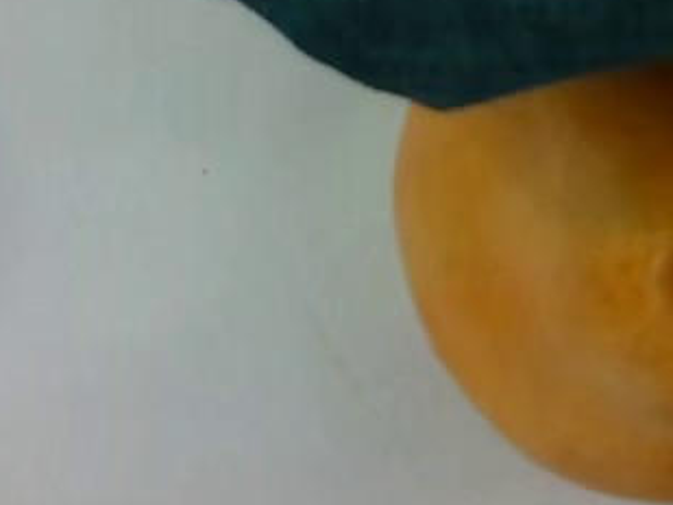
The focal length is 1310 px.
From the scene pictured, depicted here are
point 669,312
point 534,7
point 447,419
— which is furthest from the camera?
point 447,419

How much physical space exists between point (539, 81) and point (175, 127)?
0.457ft

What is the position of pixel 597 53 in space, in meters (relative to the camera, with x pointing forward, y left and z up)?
(0.098, -0.020, 0.015)

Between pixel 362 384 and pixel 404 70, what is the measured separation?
0.414ft

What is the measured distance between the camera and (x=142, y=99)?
235 millimetres

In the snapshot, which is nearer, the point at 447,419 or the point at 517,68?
the point at 517,68

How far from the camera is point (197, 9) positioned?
0.233 meters

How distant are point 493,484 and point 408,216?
0.056 meters

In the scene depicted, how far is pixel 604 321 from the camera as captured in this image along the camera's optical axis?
0.481 feet

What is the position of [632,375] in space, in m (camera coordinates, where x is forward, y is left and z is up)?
(0.148, -0.034, -0.014)

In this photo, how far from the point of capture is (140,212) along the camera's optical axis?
0.235 meters

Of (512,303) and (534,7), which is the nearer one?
(534,7)

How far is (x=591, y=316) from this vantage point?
14.8 cm

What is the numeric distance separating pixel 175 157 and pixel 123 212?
0.013 meters

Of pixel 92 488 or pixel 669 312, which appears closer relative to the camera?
pixel 669 312

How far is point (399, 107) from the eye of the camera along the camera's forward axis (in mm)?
225

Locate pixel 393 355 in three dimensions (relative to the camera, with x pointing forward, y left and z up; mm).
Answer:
(224, -10, -18)

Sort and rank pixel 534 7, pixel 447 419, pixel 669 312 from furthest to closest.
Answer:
pixel 447 419, pixel 669 312, pixel 534 7

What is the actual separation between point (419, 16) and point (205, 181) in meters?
0.135

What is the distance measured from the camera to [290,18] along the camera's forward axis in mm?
107

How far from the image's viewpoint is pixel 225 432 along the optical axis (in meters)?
0.231

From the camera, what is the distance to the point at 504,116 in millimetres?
157
